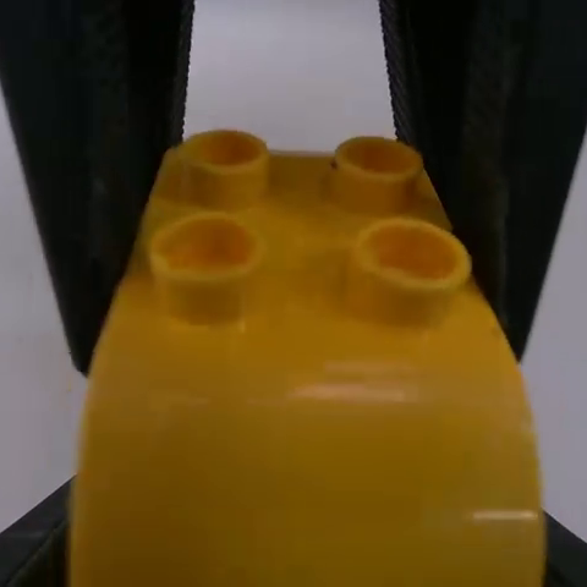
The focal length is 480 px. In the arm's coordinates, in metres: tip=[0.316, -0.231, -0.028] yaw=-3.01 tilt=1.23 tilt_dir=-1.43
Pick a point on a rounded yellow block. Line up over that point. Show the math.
Rounded yellow block: pixel (303, 478)
Going straight down, the gripper lands at: (279, 471)
Offset right in the picture ≈ 0.003 m
Offset up in the picture ≈ -0.028 m
Picture right, in the arm's axes = (cos(yaw), sin(yaw)) = (cos(-3.01), sin(-3.01)) = (-0.991, -0.131)
Picture up, in the arm's axes = (-sin(yaw), cos(yaw)) = (0.131, -0.991)
Move = offset right × picture right + offset up × picture up = 0.003 × (-0.991, -0.131) + (-0.028) × (0.131, -0.991) = (-0.007, 0.027) m
New position = tip + move = (0.316, -0.231) + (-0.007, 0.027) = (0.309, -0.204) m
Distance to move = √((-0.007)² + 0.027²) = 0.028 m
Lined up to begin with (within 0.02 m)? 0.028 ≥ 0.02, so no
